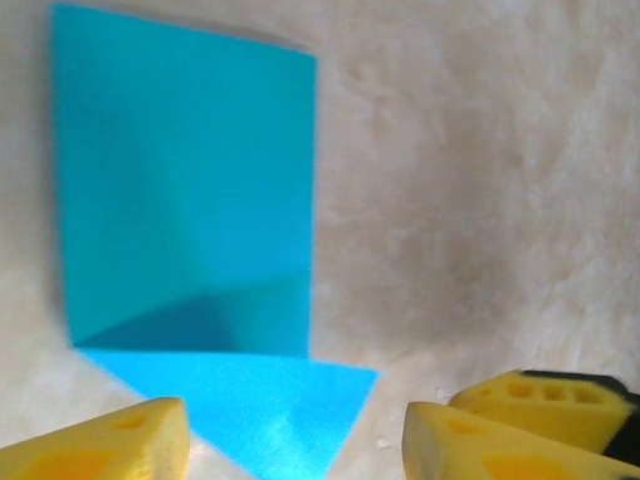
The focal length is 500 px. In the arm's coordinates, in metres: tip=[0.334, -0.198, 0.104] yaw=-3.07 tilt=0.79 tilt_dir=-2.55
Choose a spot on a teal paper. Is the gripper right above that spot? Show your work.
Teal paper: at (189, 190)
Going straight down, the gripper lands at: (119, 329)
Error right in the image ≈ 0.026 m
Error up in the image ≈ 0.045 m
Image right, in the arm's axes = (cos(yaw), sin(yaw)) = (cos(-3.07), sin(-3.07)) = (-0.997, -0.072)
Image up, in the arm's axes = (-sin(yaw), cos(yaw)) = (0.072, -0.997)
Move = error right × image right + error up × image up = 0.026 × (-0.997, -0.072) + 0.045 × (0.072, -0.997) = (-0.023, -0.047) m
Target = tip + move = (0.334, -0.198) + (-0.023, -0.047) = (0.311, -0.245) m
Length of the move = √((-0.023)² + (-0.047)²) = 0.052 m
Lined up (within 0.02 m)? 0.052 ≥ 0.02, so no
